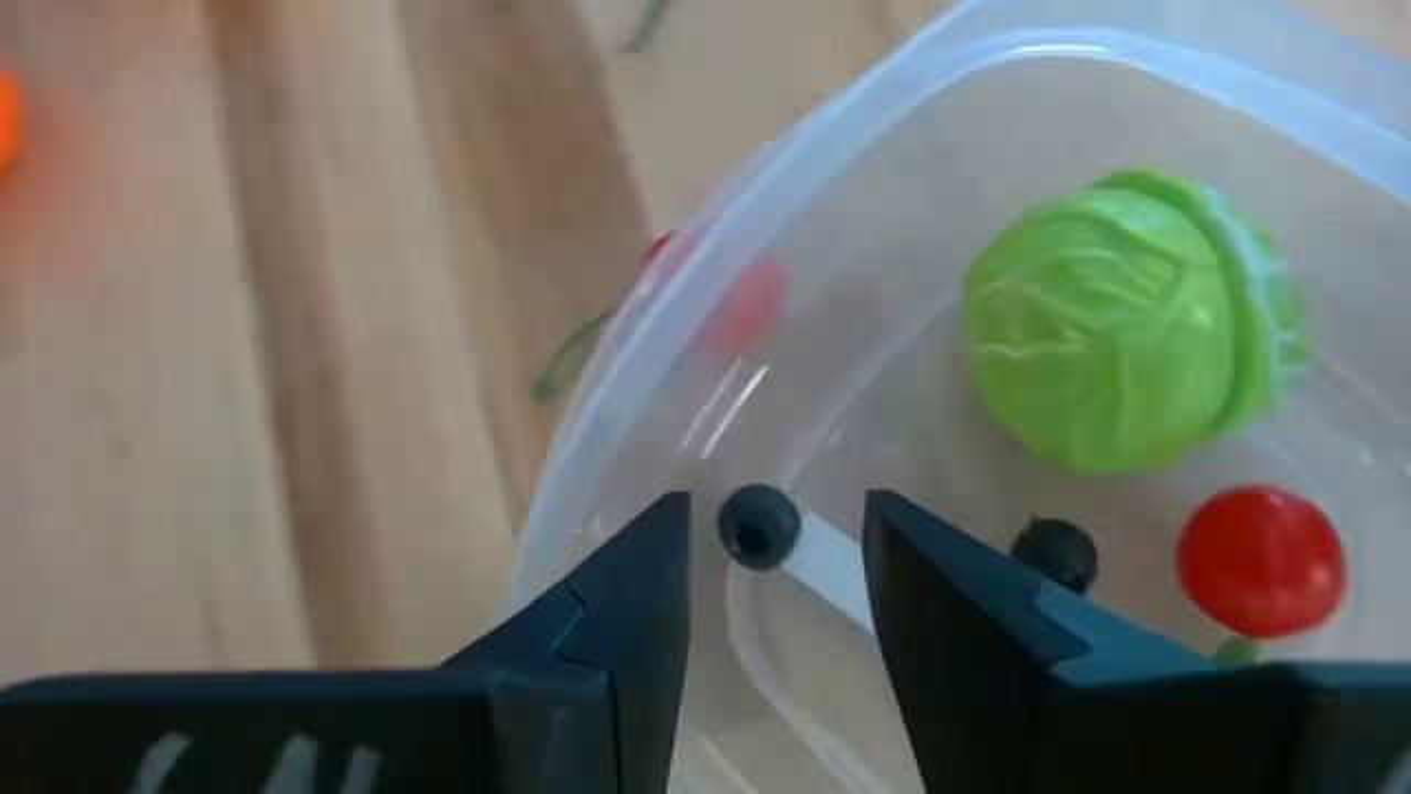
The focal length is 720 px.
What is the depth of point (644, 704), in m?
0.072
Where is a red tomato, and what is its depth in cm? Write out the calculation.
Position in the image: (1264, 559)
Endpoints: (1261, 486), (1261, 638)
Size in the image = 638 - 486 = 152 px
Real size ~ 2.7 cm
Depth = focal length * real size / size in the image = 720 * 2.7 / 152 = 12.8 cm
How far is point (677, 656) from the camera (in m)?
0.088
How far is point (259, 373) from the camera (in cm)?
15.2
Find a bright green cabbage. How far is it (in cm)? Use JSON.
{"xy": [1129, 320], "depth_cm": 11.6}
